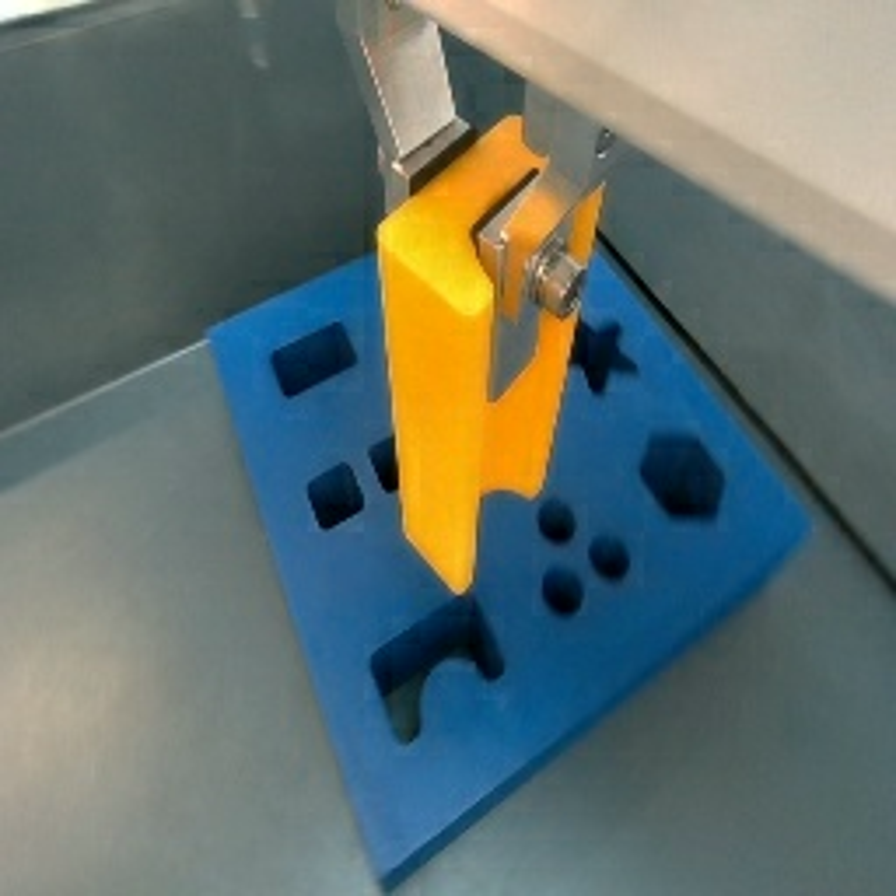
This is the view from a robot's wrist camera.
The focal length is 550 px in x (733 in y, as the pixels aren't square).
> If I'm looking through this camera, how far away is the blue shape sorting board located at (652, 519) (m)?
0.257
